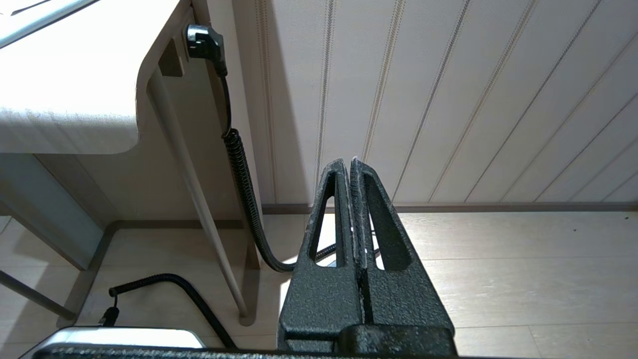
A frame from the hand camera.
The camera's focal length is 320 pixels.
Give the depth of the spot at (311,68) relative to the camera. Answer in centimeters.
~69.5 cm.
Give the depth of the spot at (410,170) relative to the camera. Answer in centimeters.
~98.1 cm.
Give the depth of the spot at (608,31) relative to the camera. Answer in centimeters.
~66.5 cm.
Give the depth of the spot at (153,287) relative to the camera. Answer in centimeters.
~92.0 cm.
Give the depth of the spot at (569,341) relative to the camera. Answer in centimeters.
~88.5 cm.
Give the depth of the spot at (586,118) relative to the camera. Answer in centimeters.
~84.6 cm.
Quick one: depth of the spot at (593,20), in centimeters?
~65.0 cm.
